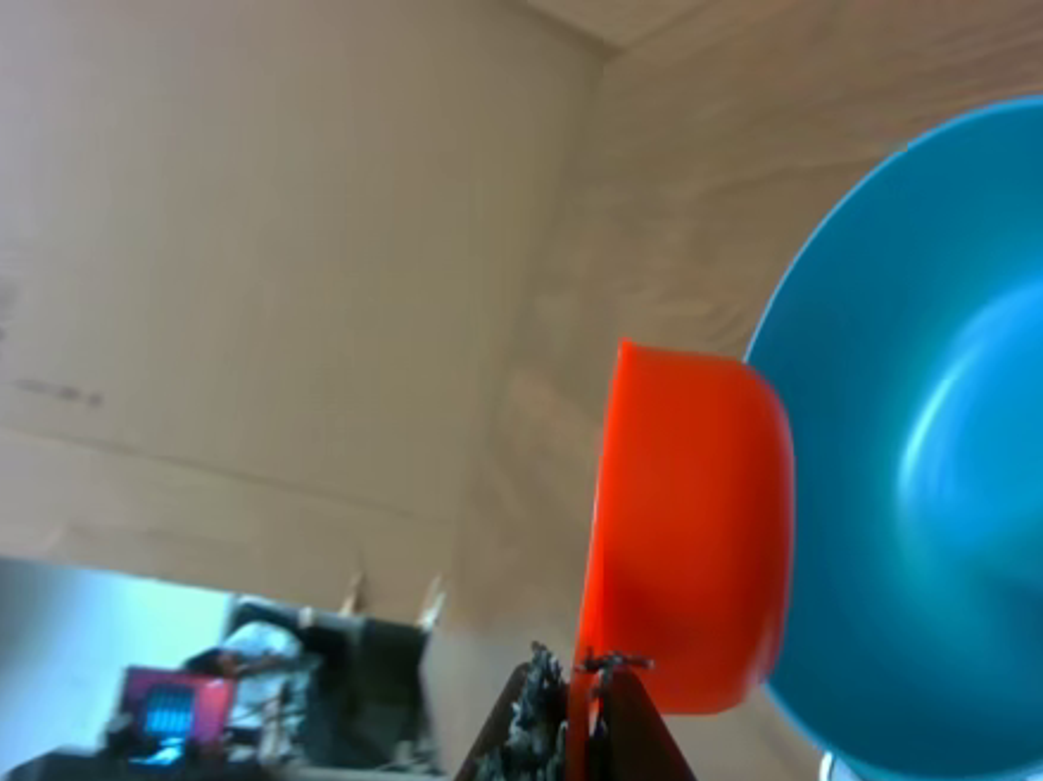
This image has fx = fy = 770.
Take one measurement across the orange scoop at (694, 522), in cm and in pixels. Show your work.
Physical size ≈ 5.8 cm
Opposite edges: (670, 713), (715, 358)
Size in the image = √((715 − 670)² + (713 − 358)²) = 358 px
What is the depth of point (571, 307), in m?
0.804
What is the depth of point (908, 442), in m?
0.270
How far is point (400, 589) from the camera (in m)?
1.030
